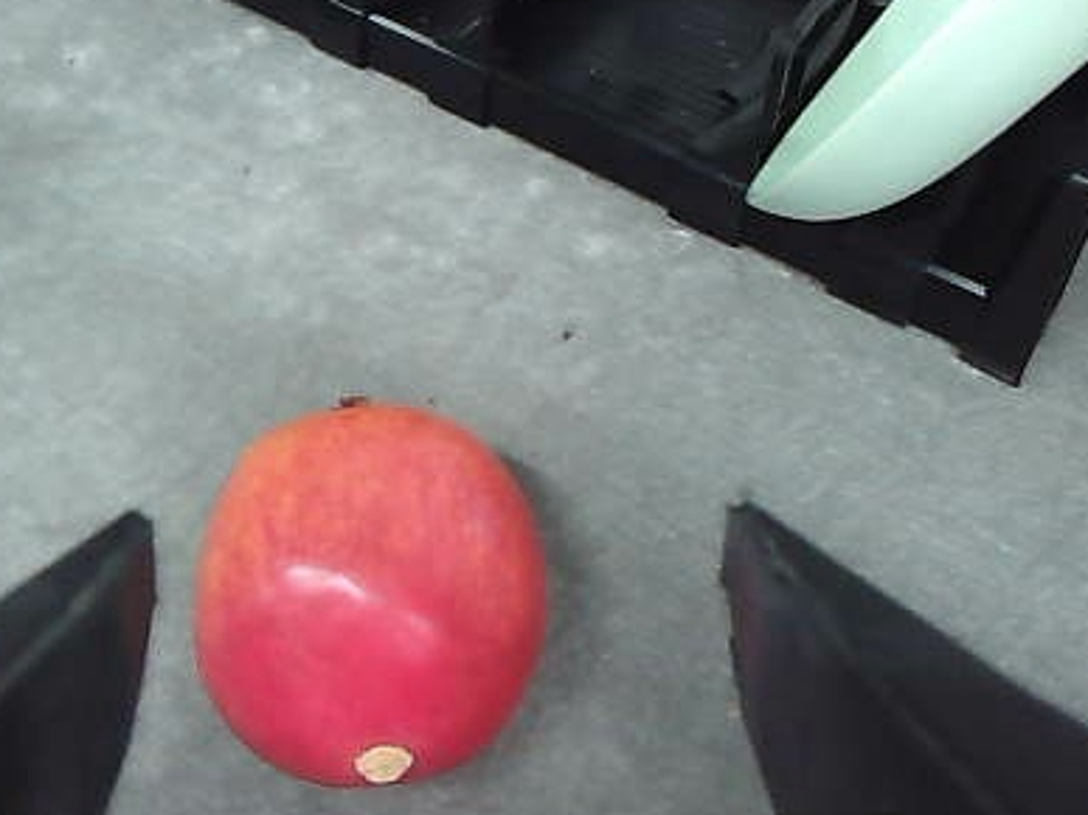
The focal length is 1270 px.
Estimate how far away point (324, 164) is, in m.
0.410
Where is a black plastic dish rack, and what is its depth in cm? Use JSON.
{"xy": [631, 26], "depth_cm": 42.7}
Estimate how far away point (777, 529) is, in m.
0.121
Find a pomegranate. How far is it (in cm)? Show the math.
Pixel: (369, 566)
Opposite edges: (371, 403), (371, 782)
Size in pixels = 782 - 403 = 379 px
Physical size ≈ 7.6 cm
Depth = focal length · physical size / size in pixels = 1270 · 7.6 / 379 = 25.5 cm
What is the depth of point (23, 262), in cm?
39.8
